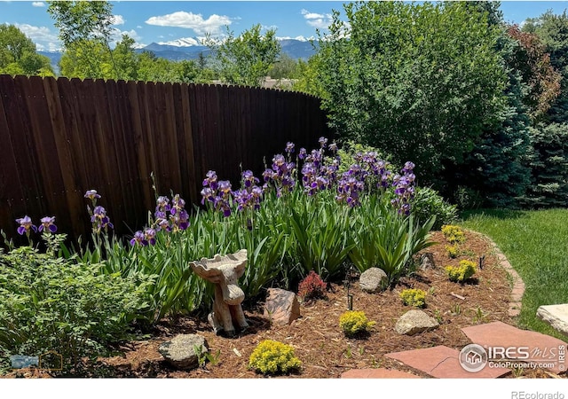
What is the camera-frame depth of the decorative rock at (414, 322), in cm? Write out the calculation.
Edges: (394, 330), (434, 318)
Actual size across the view ≈ 29.8 cm
Size in pixels = √((434 − 394)² + (330 − 318)²) = 42 px
Focal length ≈ 430 px
Distance = focal length × actual size / size in pixels = 430 × 29.8 / 42 = 305.1 cm
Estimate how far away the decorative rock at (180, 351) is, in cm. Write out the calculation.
Edges: (158, 351), (208, 351)
Actual size across the view ≈ 29.4 cm
Size in pixels = 208 − 158 = 50 px
Distance = focal length × actual size / size in pixels = 430 × 29.4 / 50 = 252.8 cm
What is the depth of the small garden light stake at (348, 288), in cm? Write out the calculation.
Edges: (349, 265), (349, 310)
Actual size across the view ≈ 38.9 cm
Size in pixels = 310 − 265 = 45 px
Distance = focal length × actual size / size in pixels = 430 × 38.9 / 45 = 371.7 cm
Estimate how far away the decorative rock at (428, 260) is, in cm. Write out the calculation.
Edges: (425, 252), (425, 270)
Actual size across the view ≈ 17.7 cm
Size in pixels = 270 − 252 = 18 px
Distance = focal length × actual size / size in pixels = 430 × 17.7 / 18 = 422.8 cm
